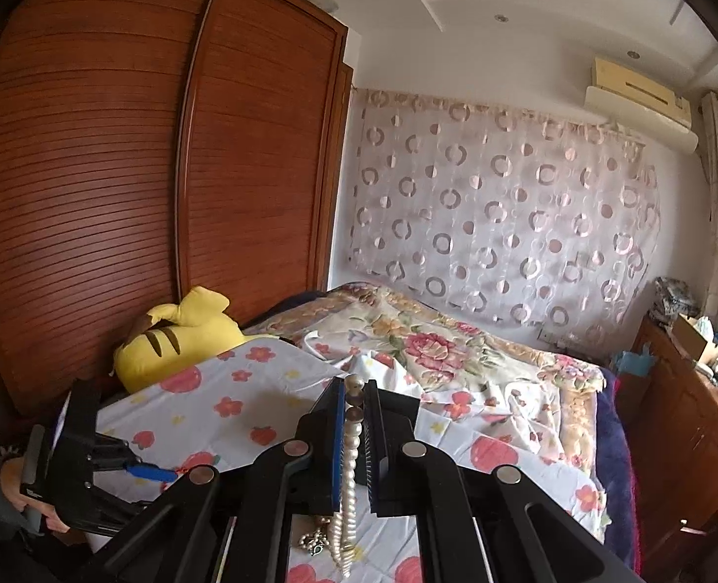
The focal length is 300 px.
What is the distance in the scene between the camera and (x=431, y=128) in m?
1.900

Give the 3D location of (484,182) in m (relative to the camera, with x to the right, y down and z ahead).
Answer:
(0.838, -0.747, 1.831)

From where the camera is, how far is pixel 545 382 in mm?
1005

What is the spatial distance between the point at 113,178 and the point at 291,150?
73.1 centimetres

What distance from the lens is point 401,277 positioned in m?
2.316

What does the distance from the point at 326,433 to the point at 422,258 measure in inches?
85.94

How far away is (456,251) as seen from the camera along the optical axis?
2.054m

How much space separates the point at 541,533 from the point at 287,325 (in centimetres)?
111.6

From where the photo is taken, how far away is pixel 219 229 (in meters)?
0.963

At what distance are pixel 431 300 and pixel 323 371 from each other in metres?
1.813

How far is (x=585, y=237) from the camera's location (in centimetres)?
154.8

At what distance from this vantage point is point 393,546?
230 millimetres

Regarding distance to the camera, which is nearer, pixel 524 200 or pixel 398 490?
pixel 398 490

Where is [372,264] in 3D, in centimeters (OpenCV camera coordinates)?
(10.9, -21.6, 240.9)

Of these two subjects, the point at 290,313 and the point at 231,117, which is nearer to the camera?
the point at 231,117

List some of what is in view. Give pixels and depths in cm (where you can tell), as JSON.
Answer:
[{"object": "pearl necklace", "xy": [349, 475]}, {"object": "wooden wardrobe", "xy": [110, 179], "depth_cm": 58.5}]

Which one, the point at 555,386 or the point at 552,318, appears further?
the point at 552,318

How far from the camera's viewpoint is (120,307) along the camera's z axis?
716 mm
